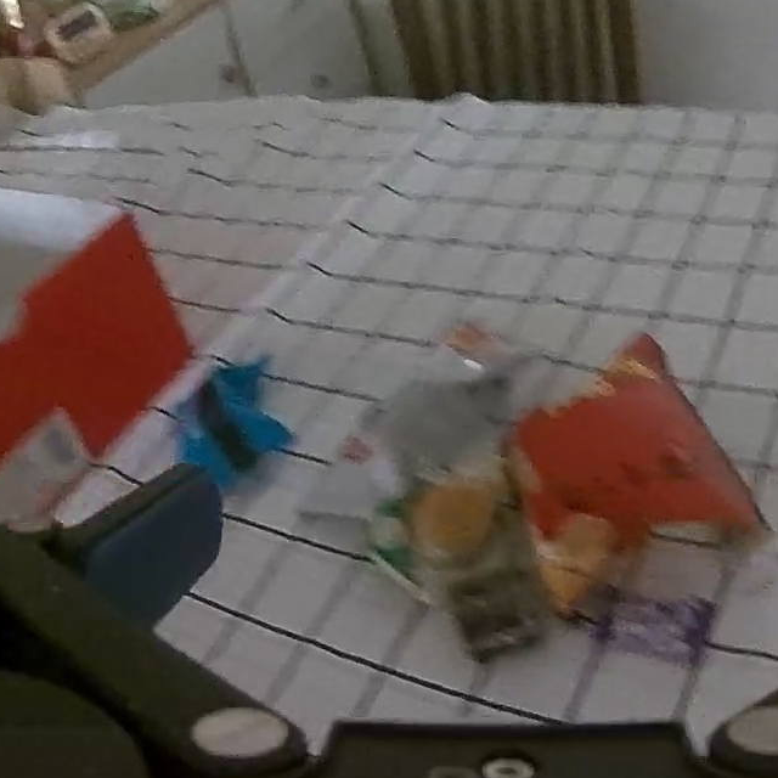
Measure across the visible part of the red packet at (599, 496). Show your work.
True size ≈ 7.7 cm
Endpoints: (539, 534), (707, 428)
Apparent size = √((707 − 539)² + (534 − 428)²) = 199 px
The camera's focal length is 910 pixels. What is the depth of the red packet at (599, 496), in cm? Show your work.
Distance from the camera = focal length × true size ÷ apparent size = 910 × 7.7 ÷ 199 = 35.2 cm
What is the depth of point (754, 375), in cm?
42.9
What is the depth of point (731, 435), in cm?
40.1
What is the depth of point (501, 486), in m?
0.368
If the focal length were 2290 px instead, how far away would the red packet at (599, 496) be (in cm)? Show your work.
Distance from the camera = focal length × true size ÷ apparent size = 2290 × 7.7 ÷ 199 = 88.6 cm
